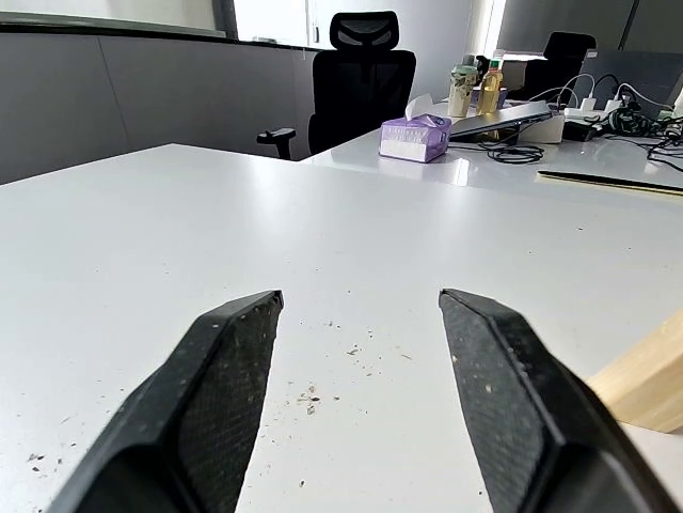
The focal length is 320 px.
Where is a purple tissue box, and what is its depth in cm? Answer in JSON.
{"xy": [417, 137], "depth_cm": 55.4}
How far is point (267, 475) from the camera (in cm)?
13.2
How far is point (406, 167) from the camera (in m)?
0.539
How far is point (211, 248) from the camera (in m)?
0.284
